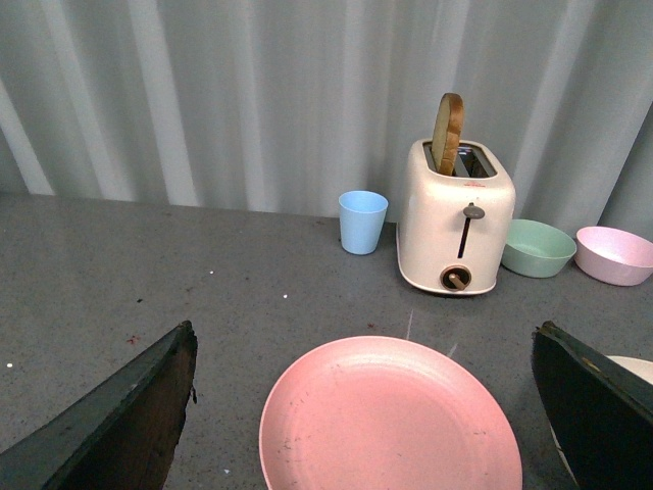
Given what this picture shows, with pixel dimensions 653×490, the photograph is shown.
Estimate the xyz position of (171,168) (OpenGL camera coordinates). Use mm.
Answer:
(-283, 150, -745)

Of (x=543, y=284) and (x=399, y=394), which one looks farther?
(x=543, y=284)

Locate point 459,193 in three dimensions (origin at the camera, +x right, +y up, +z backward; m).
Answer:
(0.159, 0.068, -0.484)

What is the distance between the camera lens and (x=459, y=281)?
527 mm

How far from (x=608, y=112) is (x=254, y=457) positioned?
2.193 ft

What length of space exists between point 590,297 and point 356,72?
476mm

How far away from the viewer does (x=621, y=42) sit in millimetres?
567

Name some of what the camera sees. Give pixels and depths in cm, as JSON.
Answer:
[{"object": "pink plate", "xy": [392, 419], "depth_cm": 39.8}]

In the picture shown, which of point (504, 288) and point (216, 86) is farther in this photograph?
point (216, 86)

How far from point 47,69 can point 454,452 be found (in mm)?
833

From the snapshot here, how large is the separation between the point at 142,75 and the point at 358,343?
55.5 centimetres

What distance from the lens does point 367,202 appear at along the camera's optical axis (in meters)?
0.674

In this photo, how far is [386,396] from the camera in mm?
423

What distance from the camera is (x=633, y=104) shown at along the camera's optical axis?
0.580 m

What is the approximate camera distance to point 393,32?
613mm

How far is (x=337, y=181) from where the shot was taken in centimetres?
72.5

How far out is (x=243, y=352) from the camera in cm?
46.7

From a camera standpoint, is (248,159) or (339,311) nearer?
(339,311)
